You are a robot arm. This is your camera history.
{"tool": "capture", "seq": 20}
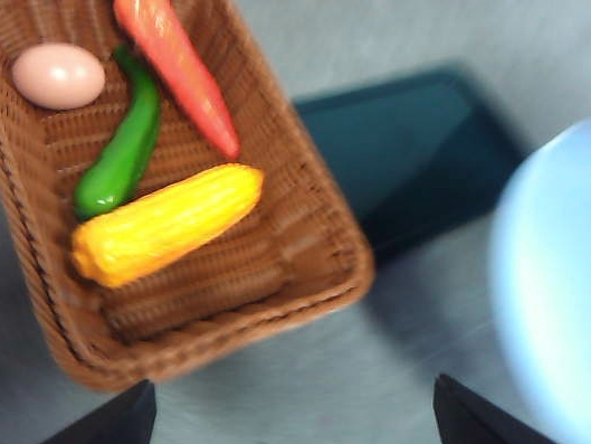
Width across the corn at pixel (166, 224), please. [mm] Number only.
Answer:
43
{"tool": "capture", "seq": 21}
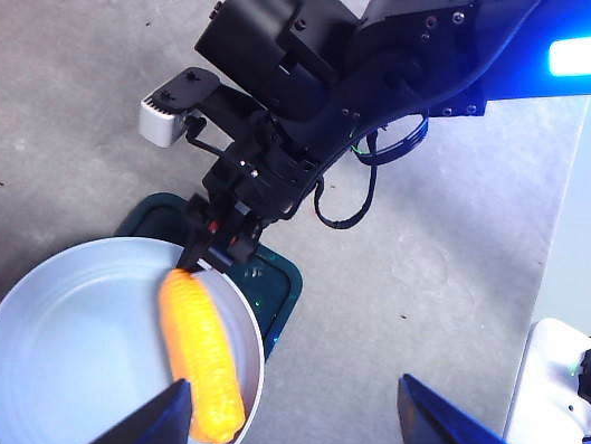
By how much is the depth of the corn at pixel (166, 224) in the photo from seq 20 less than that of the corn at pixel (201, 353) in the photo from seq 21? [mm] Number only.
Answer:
72
